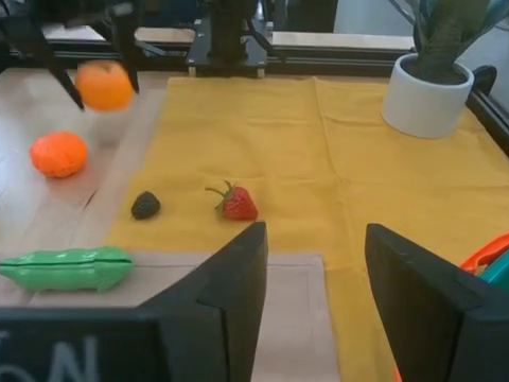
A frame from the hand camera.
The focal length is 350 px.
To drag the dark berry toward the centre of the photo, which way should it be pulled, left or right?
1. left
2. right
Answer:
2
During a right-to-left gripper sweep in the camera's view, is the strawberry at (237, 202) reached after or before the gripper's present spot?
1. after
2. before
Answer:
1
Which way would you flick the dark berry, right or left from the camera's view, to shrink its gap to the strawberry at (237, 202)?
1. right
2. left
Answer:
1
